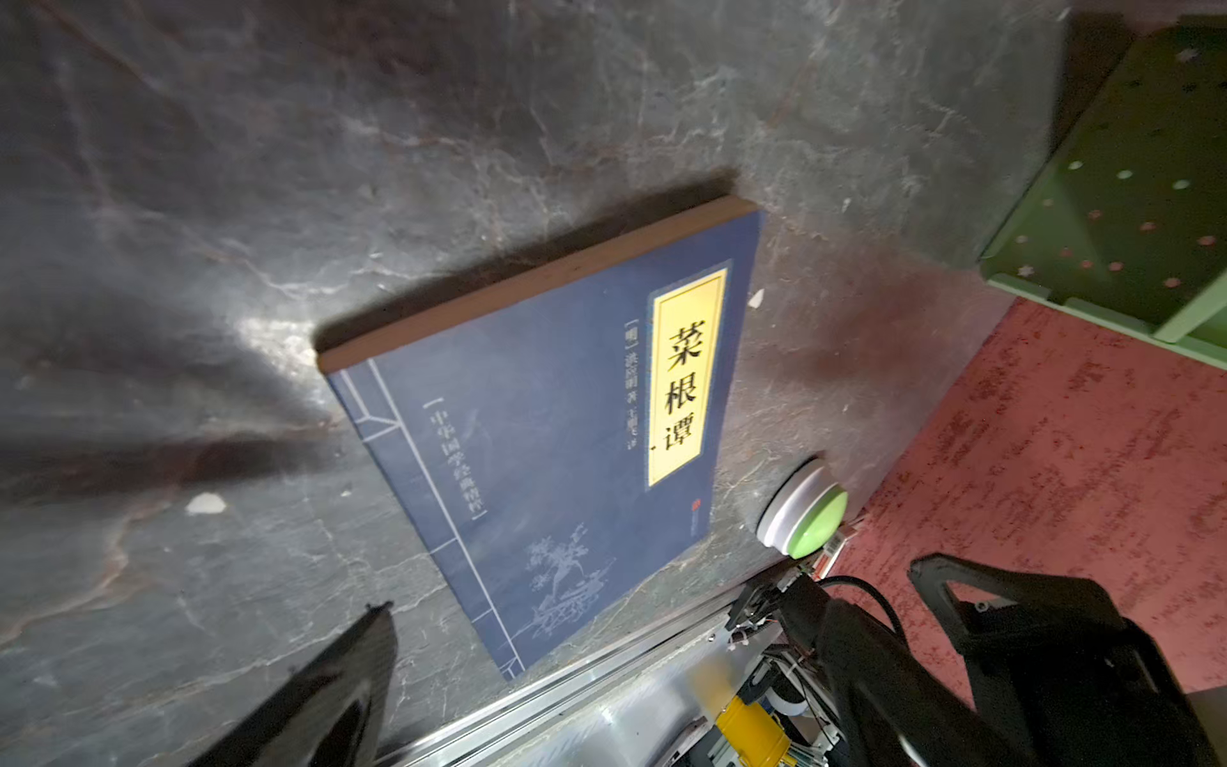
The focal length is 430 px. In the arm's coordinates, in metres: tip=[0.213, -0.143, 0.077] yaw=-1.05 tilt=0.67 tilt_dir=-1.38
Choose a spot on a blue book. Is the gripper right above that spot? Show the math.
Blue book: pixel (534, 403)
Spot straight below the gripper: (497, 460)
Error right in the image ≈ 0.014 m
Error up in the image ≈ 0.014 m
Image right, in the arm's axes = (cos(yaw), sin(yaw)) = (cos(-1.05), sin(-1.05)) = (0.498, -0.867)
Image up, in the arm's axes = (-sin(yaw), cos(yaw)) = (0.867, 0.498)
Move = error right * image right + error up * image up = 0.014 * (0.498, -0.867) + 0.014 * (0.867, 0.498) = (0.019, -0.005) m
Goal = tip + move = (0.213, -0.143) + (0.019, -0.005) = (0.232, -0.148) m
Distance to move = sqrt(0.019^2 + (-0.005)^2) = 0.01965 m
Lined up (within 0.02 m)? 0.01965 < 0.02, so yes
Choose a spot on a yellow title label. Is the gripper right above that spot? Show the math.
Yellow title label: pixel (687, 307)
Spot straight below the gripper: (497, 460)
Error right in the image ≈ 0.072 m
Error up in the image ≈ 0.025 m
Image right, in the arm's axes = (cos(yaw), sin(yaw)) = (cos(-1.05), sin(-1.05)) = (0.498, -0.867)
Image up, in the arm's axes = (-sin(yaw), cos(yaw)) = (0.867, 0.498)
Move = error right * image right + error up * image up = 0.072 * (0.498, -0.867) + 0.025 * (0.867, 0.498) = (0.058, -0.050) m
Goal = tip + move = (0.213, -0.143) + (0.058, -0.050) = (0.271, -0.193) m
Distance to move = sqrt(0.058^2 + (-0.050)^2) = 0.077 m
Lined up (within 0.02 m)? 0.077 >= 0.02, so no
